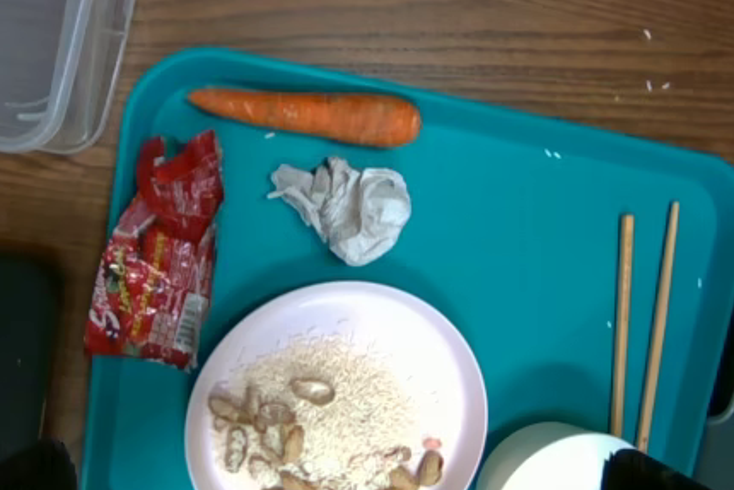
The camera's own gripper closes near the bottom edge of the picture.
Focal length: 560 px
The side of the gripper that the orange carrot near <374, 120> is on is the right.
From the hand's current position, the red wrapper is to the left.
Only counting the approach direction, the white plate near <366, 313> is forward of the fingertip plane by 8.8 in.
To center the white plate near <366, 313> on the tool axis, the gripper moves 0.7 in right and 3.9 in down.
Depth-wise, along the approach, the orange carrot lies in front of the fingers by 9.5 in.
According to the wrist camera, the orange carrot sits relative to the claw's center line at 0.5 in up.
